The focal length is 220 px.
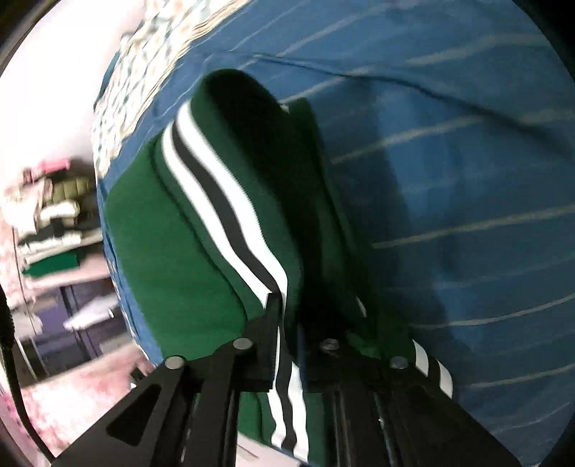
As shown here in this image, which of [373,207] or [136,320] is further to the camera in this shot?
[136,320]

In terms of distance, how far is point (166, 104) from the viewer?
0.308 meters

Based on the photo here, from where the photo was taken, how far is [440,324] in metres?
0.131

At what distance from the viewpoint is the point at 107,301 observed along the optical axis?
156.9 centimetres

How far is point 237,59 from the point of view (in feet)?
0.639

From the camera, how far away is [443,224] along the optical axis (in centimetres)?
12.2

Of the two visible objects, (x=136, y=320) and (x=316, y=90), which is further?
(x=136, y=320)

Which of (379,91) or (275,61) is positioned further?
(275,61)

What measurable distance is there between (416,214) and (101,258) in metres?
2.173

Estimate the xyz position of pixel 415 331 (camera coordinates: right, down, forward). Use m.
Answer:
(0.103, 0.070, 0.144)

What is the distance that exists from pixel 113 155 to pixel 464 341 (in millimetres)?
1059

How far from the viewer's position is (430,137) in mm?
115

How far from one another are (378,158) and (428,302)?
0.113 metres

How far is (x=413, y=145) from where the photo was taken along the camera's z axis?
0.407 ft

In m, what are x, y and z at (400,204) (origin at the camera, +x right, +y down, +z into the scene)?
(0.080, -0.028, 0.140)

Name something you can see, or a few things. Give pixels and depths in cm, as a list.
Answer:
- blue striped sheet (467, 179): 10.5 cm

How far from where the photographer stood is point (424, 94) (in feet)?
0.352

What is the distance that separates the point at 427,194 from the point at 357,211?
5.5 cm
